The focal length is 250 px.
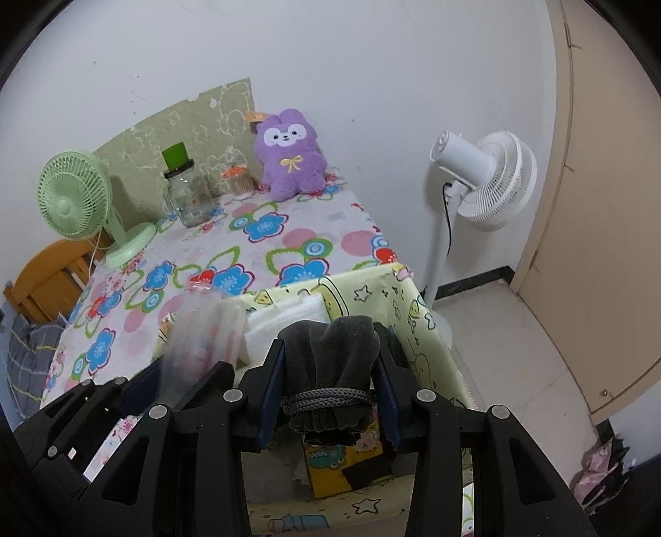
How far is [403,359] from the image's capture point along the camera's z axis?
173 mm

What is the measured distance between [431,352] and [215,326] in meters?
0.13

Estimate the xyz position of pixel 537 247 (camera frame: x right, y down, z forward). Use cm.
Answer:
(95.6, -16.4, 86.8)

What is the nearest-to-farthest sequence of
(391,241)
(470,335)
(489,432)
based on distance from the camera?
(489,432)
(391,241)
(470,335)

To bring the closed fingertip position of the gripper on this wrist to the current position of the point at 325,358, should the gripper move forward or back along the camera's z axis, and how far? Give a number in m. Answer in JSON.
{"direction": "back", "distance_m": 0.028}

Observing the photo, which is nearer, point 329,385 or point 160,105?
point 329,385

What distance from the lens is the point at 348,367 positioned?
98mm

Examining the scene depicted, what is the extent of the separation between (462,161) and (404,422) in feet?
2.00

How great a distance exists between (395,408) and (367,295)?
4.87 inches

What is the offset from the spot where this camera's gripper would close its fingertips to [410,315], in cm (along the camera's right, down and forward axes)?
(5.3, -1.5, 3.3)

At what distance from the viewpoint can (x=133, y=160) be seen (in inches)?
18.31

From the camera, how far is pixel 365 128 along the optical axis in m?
0.57

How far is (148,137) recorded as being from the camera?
443 millimetres

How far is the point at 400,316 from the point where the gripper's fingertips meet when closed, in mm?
74

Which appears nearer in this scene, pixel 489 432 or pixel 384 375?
pixel 489 432

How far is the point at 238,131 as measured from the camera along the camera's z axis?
1.677 feet

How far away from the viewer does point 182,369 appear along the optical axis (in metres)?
0.12

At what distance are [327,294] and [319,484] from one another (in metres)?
0.13

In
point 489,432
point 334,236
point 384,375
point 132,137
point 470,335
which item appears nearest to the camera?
point 489,432

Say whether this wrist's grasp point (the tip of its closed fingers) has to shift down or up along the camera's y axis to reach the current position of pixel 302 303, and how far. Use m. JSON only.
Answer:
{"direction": "up", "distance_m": 0.023}

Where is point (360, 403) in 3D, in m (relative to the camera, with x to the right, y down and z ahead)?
(0.012, 0.047, 0.091)

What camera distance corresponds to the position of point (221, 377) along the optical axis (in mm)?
121

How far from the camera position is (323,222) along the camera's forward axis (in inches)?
16.69

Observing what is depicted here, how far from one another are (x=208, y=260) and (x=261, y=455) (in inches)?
12.93

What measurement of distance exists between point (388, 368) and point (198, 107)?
0.66m

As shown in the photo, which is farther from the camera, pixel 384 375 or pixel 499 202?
pixel 499 202

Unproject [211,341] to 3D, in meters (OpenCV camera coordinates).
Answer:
(-0.073, 0.036, 0.145)
